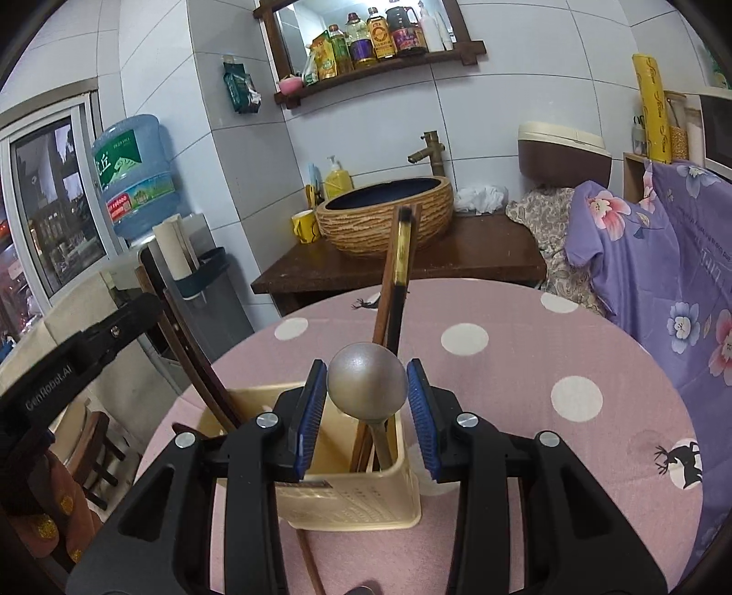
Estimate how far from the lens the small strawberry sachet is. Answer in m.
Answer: I don't see a small strawberry sachet.
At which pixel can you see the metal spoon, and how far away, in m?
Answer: (x=367, y=387), 0.112 m
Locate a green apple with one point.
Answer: This image doesn't seem to have a green apple in it.
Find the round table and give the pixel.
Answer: (x=526, y=375)
